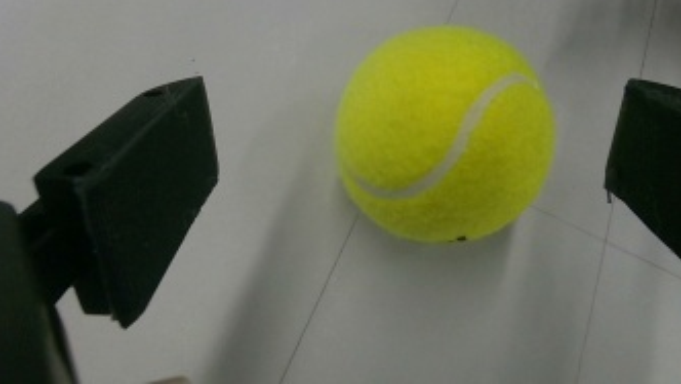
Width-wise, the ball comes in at 61 mm.
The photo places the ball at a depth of 108 mm.
